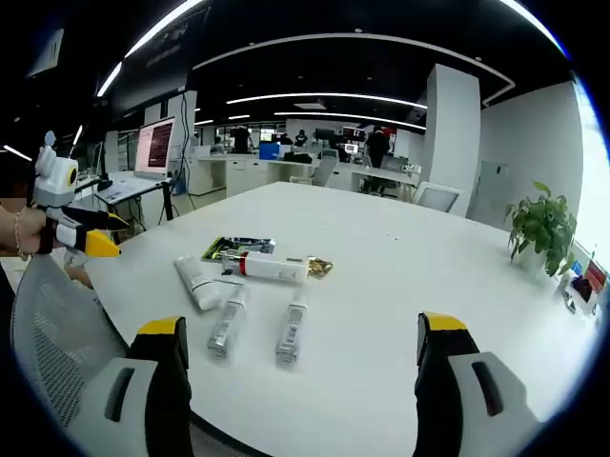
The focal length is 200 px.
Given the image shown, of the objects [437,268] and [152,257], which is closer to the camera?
[152,257]

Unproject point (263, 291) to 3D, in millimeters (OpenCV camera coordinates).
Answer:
(-68, 111, 342)

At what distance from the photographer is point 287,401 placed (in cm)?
16.4

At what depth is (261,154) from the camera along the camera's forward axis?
2.81m

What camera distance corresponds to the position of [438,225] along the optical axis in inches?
29.33

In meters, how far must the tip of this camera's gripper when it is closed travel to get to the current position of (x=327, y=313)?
0.20

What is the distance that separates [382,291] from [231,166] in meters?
3.08

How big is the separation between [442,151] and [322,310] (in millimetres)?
2807

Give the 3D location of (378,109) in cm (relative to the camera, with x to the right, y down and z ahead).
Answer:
(229.3, -359.0, 491.9)

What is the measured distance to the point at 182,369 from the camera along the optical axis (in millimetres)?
60

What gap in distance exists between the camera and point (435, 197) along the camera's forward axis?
3.548 feet

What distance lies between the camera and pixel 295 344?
0.22 metres

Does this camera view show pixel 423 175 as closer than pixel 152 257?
No

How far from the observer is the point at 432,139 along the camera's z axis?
2.15 meters

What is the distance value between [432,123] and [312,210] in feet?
8.74

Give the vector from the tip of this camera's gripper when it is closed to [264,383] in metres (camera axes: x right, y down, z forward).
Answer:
(-0.055, 0.126, 0.056)

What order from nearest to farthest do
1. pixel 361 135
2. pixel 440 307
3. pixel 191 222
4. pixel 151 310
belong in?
pixel 151 310, pixel 440 307, pixel 191 222, pixel 361 135

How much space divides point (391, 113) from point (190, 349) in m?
6.56

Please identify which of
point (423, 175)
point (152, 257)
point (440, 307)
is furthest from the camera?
point (423, 175)

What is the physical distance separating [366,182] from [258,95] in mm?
3749

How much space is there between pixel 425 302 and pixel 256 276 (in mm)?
337

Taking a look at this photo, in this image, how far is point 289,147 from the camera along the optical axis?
3.12 metres

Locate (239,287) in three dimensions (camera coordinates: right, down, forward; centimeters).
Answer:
(-10.4, 9.7, 31.8)

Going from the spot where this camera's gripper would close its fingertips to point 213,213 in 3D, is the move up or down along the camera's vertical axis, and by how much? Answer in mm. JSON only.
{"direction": "up", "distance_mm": 112}

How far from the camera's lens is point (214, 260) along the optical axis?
41.8 cm

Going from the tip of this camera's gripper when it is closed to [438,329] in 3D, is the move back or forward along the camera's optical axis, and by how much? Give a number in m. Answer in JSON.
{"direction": "back", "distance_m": 0.055}

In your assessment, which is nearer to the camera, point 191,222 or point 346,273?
point 346,273
